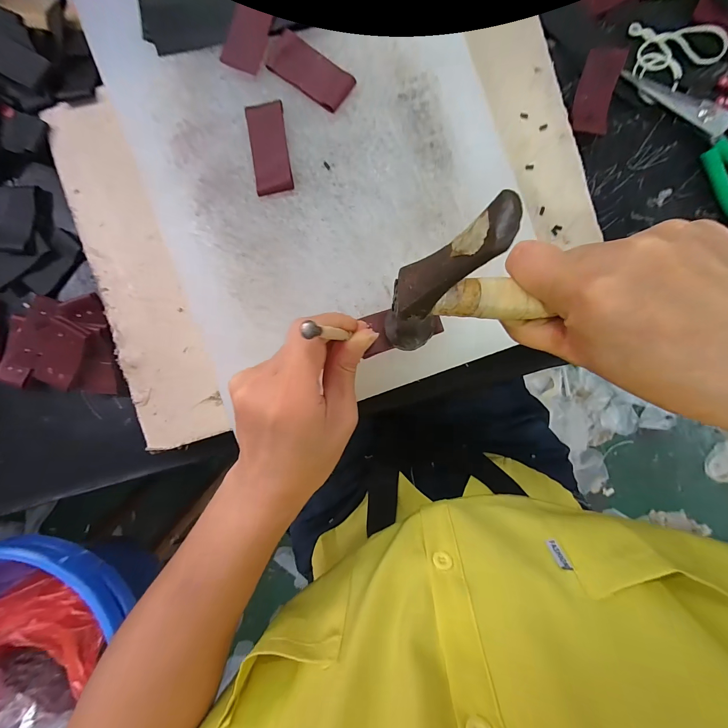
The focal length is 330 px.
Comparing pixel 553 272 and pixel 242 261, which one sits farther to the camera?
pixel 242 261

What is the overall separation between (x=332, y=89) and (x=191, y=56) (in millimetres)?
110

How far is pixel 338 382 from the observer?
7.31 inches

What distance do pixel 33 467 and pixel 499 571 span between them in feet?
1.350

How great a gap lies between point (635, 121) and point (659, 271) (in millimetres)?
244

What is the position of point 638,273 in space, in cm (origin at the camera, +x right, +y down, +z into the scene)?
(10.7, -3.5, 12.8)

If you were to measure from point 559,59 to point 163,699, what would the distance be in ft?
1.730

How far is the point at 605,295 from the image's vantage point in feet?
0.432

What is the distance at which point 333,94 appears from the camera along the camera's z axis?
232 millimetres

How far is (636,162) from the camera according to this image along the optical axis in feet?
0.891

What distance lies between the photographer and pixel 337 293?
23.9cm

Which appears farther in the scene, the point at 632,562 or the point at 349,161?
the point at 349,161

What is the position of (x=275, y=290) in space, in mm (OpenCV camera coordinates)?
(-65, -54, 241)

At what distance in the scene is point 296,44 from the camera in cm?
23.1

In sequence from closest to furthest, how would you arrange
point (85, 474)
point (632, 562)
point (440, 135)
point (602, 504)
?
point (632, 562), point (440, 135), point (85, 474), point (602, 504)

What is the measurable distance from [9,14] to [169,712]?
0.534m

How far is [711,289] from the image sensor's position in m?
0.124

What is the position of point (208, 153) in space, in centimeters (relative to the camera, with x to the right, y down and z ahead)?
(-11.6, -15.6, 24.4)

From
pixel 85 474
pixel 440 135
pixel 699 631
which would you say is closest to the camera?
pixel 699 631

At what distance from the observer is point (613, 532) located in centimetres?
19.8

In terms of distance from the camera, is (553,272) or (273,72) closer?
(553,272)

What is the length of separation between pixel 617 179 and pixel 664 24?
4.80 inches

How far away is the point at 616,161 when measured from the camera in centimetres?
27.1
